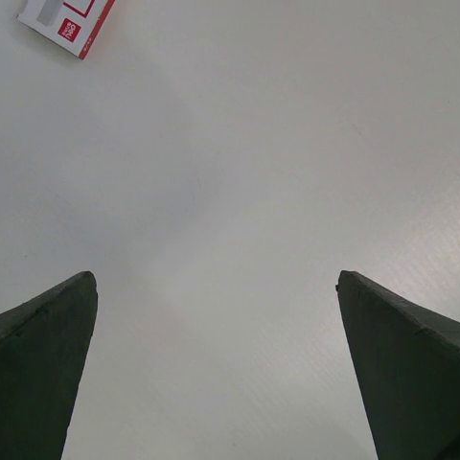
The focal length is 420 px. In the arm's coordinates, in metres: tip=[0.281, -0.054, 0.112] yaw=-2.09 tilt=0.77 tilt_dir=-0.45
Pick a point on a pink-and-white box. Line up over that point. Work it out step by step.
Pink-and-white box: at (68, 19)
Going straight down, the gripper lands at: (230, 242)
Gap right in the image: about -0.089 m
Gap up in the image: about 0.126 m
Image right, in the arm's axes = (cos(yaw), sin(yaw)) = (cos(-2.09), sin(-2.09)) = (-0.496, -0.868)
Image up, in the arm's axes = (-sin(yaw), cos(yaw)) = (0.868, -0.496)
Move = gap right * image right + gap up * image up = -0.089 * (-0.496, -0.868) + 0.126 * (0.868, -0.496) = (0.154, 0.015) m
Goal = tip + move = (0.281, -0.054) + (0.154, 0.015) = (0.435, -0.039) m
Length of the move = sqrt(0.154^2 + 0.015^2) = 0.155 m
Lined up already (within 0.02 m)? 0.155 >= 0.02, so no
